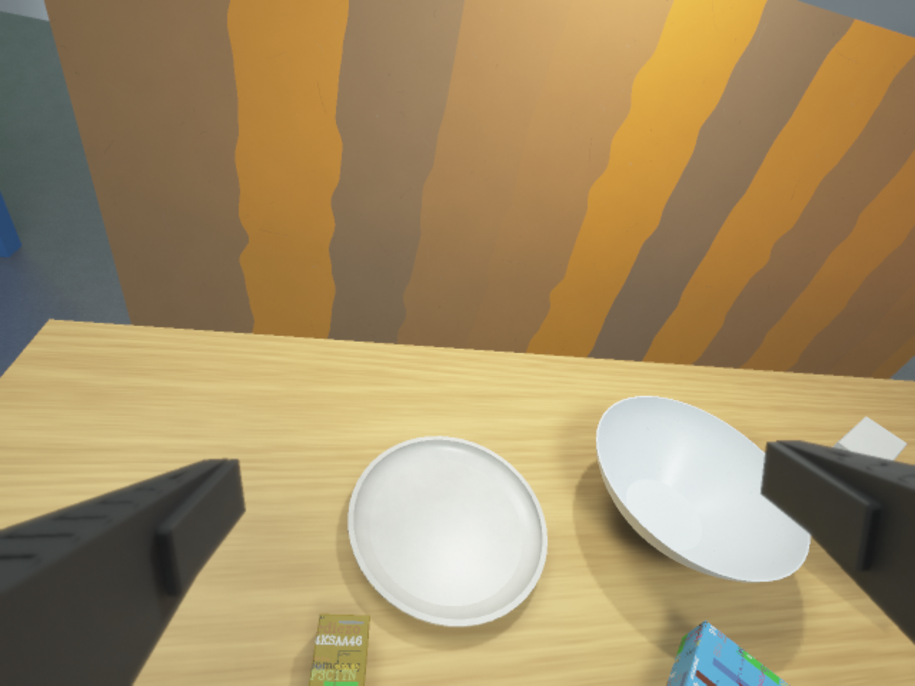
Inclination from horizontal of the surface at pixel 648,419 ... 53°
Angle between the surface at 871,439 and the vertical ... 90°
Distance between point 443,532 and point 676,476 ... 24 cm
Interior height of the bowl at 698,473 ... 6 cm
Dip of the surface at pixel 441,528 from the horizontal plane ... 0°
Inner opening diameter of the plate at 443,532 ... 15 cm
